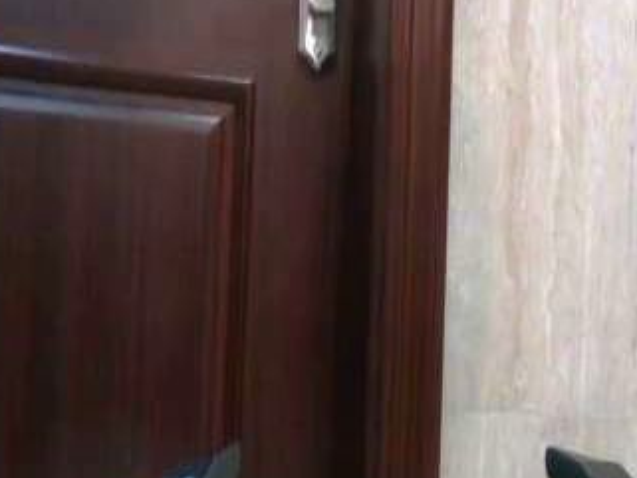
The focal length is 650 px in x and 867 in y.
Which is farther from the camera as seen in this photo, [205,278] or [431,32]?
[205,278]

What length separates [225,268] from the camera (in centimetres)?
69.7

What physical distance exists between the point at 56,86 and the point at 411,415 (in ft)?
1.41

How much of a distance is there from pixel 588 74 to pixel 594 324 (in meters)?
0.20

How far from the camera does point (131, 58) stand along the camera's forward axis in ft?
2.23

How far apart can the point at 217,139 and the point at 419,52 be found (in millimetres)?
224

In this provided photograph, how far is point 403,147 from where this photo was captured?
24.70 inches

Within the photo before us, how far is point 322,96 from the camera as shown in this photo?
719 mm

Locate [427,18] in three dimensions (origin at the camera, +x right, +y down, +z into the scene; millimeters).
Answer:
(109, -163, 633)

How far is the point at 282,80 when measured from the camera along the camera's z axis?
0.71m

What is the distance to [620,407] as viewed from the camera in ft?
2.21

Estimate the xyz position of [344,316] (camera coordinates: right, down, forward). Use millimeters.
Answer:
(30, 62, 695)

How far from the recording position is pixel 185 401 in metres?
0.69

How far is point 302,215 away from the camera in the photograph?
0.71m

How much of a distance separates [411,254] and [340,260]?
115 millimetres

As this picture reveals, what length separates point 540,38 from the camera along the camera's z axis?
0.67 meters

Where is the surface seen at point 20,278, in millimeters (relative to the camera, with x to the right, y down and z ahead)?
(-290, 29, 656)

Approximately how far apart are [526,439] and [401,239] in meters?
0.21

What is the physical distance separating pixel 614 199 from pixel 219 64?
0.44 metres

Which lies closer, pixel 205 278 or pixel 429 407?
pixel 429 407
